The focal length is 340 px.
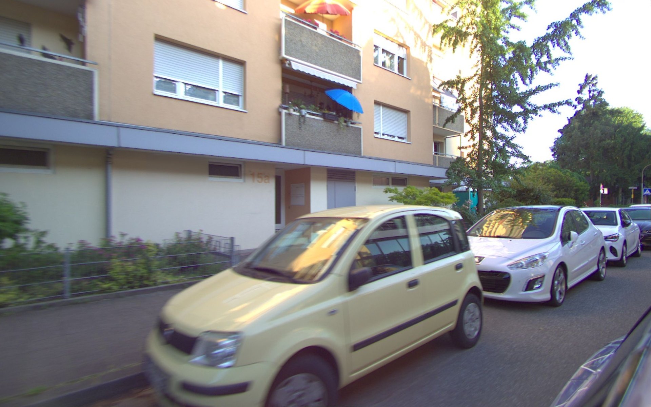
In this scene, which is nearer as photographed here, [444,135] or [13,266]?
[13,266]

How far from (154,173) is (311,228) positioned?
21.5ft

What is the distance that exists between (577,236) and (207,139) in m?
7.75

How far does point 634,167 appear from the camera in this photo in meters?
44.7

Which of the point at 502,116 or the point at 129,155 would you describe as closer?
the point at 129,155

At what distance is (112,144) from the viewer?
22.8 feet

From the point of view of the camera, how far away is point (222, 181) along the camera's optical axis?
367 inches

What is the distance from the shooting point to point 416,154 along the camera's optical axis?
15047mm

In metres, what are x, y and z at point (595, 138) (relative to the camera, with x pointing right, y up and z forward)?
(37.83, 8.07, 46.46)

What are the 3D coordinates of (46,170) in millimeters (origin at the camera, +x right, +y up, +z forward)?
(-5641, 575, 6917)

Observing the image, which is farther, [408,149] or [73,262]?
[408,149]

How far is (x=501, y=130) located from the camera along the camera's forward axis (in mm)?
16494

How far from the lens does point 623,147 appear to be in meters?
46.2

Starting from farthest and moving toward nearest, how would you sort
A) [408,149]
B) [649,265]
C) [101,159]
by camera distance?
[408,149] > [649,265] > [101,159]

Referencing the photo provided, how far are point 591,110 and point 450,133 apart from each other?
40.9 meters

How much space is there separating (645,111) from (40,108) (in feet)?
319

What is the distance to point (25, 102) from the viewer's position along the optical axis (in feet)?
20.8

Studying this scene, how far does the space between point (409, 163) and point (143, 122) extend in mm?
9590

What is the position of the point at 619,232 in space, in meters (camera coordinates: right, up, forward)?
(7.10, -0.76, 8.01)

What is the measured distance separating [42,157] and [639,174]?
2327 inches

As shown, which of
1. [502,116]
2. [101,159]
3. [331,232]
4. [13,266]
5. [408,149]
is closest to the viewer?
[331,232]

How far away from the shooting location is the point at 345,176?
12.4m

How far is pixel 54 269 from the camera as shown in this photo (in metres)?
5.67
